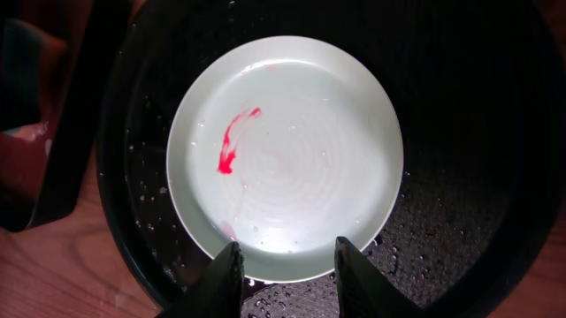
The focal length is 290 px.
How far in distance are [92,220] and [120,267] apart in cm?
5.9

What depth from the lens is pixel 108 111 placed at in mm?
275

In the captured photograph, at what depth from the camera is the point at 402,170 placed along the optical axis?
0.669 ft

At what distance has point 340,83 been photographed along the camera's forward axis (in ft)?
0.710

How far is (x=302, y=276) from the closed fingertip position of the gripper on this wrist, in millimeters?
130

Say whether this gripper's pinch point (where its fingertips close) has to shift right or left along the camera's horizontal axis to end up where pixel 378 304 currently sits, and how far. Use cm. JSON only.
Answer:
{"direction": "right", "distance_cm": 2.1}

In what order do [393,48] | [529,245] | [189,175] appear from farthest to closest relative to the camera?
[189,175], [393,48], [529,245]

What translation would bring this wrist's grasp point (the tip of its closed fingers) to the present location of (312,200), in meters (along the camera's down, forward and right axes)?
(-0.003, 0.125, 0.025)

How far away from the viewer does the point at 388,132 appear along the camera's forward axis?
205 millimetres

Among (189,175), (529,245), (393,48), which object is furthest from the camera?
(189,175)

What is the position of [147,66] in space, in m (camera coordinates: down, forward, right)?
(-0.089, 0.277, -0.129)

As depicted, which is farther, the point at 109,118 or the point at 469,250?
the point at 109,118

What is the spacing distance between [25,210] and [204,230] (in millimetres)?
228

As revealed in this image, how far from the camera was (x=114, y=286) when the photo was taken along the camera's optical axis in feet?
0.920

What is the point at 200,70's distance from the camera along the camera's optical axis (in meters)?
0.260

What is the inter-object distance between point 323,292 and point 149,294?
0.146 m

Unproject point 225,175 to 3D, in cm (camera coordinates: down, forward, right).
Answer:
(1.5, 24.4, -4.6)

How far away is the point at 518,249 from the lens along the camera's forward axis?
0.177 m

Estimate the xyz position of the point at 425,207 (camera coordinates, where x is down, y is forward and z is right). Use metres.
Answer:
(0.034, 0.199, 0.101)

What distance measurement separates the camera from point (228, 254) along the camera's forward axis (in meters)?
0.088

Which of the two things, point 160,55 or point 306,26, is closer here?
point 306,26

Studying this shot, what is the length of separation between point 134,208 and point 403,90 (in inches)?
10.02

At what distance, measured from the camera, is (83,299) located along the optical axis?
0.953ft

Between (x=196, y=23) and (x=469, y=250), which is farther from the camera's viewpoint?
(x=196, y=23)

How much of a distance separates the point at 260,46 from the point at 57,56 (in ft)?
0.766

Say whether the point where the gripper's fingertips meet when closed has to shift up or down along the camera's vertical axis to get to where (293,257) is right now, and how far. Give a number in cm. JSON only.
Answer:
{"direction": "down", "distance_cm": 4.2}

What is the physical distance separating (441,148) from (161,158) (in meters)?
0.233
